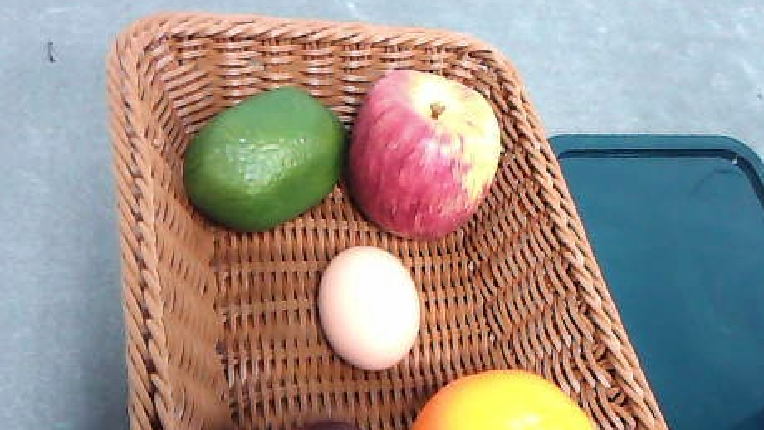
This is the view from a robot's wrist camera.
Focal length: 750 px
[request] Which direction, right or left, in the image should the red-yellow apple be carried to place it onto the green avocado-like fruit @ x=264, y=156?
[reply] Left.
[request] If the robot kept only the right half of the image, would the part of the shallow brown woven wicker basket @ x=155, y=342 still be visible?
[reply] No.
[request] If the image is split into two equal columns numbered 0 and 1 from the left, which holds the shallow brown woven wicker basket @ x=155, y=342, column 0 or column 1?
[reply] Column 0.
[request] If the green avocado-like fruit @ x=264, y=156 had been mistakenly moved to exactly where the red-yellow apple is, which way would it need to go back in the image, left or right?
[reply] Left.
